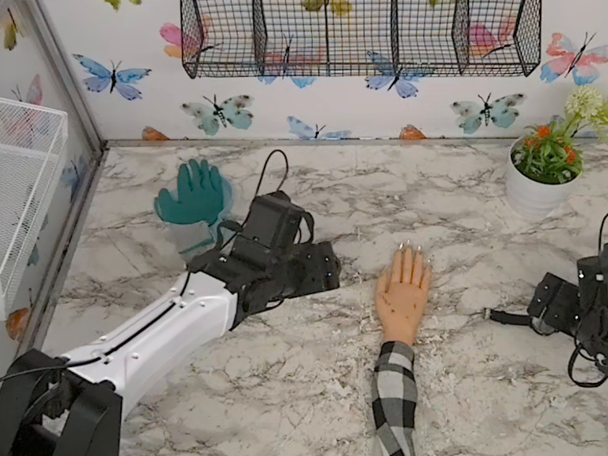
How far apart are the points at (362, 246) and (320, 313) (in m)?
0.153
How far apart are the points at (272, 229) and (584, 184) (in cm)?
73.8
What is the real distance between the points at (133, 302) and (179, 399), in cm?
19.7
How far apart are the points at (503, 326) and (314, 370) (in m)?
0.317
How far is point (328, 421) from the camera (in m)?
0.872
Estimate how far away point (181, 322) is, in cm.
55.0
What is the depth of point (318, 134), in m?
1.265
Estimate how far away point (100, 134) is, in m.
1.246
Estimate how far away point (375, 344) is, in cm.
95.0
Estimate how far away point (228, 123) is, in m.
1.243
